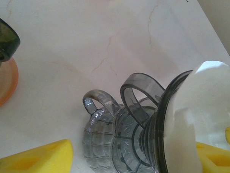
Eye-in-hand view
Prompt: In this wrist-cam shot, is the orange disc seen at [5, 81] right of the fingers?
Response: no

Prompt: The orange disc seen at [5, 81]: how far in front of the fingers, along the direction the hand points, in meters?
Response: 0.106 meters

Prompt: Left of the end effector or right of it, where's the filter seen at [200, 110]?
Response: right

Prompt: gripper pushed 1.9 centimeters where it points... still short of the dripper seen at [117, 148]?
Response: yes

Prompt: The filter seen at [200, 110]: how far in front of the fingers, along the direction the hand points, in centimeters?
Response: 3.7 centimeters

